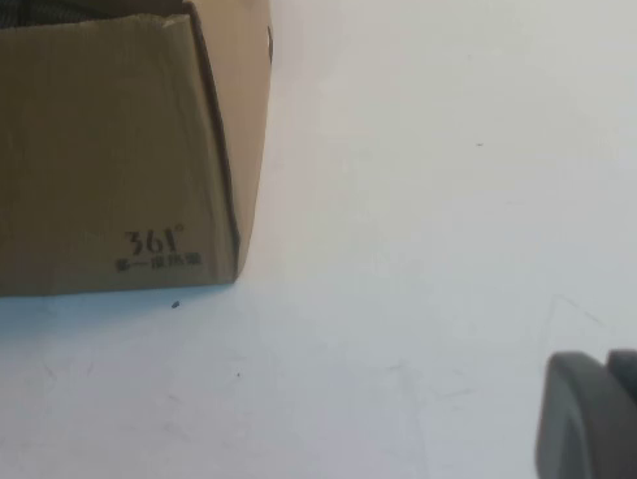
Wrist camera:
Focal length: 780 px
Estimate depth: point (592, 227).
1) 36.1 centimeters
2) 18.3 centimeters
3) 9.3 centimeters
1)
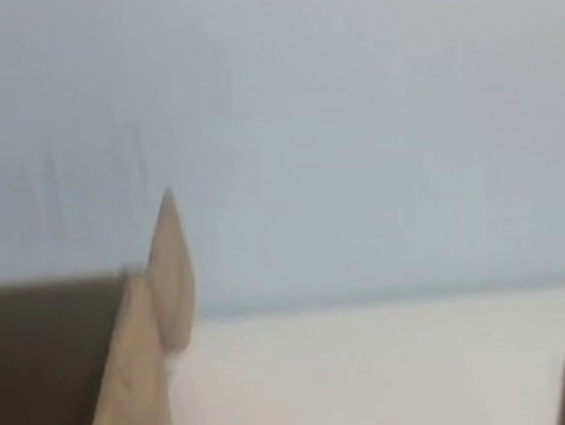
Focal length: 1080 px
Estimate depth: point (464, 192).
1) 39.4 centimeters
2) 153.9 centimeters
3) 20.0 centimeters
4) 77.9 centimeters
4)
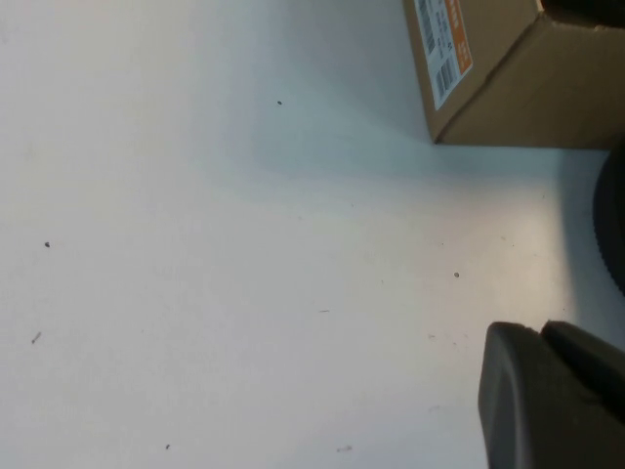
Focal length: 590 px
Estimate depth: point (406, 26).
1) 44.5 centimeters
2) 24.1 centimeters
1)
